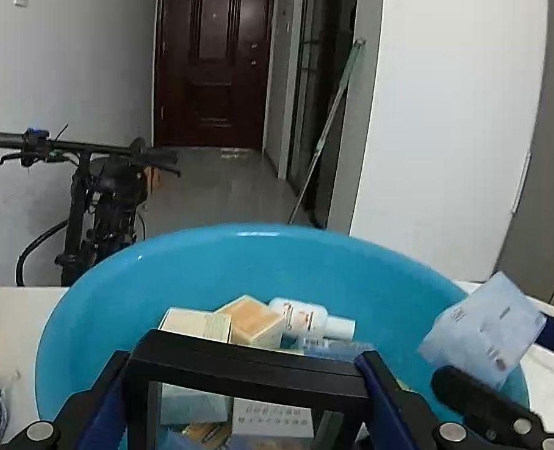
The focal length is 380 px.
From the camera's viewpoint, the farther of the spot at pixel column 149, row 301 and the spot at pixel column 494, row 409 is the spot at pixel column 149, row 301.
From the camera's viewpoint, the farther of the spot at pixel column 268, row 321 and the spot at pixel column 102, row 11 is the spot at pixel column 102, row 11.
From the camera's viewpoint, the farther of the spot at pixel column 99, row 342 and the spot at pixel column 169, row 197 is the spot at pixel column 169, row 197.
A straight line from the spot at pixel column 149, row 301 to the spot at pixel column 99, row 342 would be 0.07 meters long.
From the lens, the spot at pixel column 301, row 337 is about 0.35 meters away.
